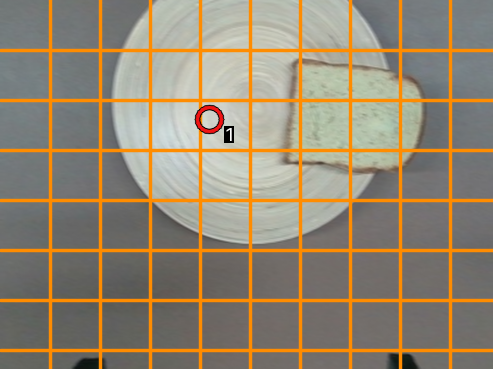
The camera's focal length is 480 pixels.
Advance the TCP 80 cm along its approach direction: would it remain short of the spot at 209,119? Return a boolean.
False
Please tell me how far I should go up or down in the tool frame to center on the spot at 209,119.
I'd say 10.4 cm up.
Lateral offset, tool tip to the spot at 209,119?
Should be 7.1 cm left.
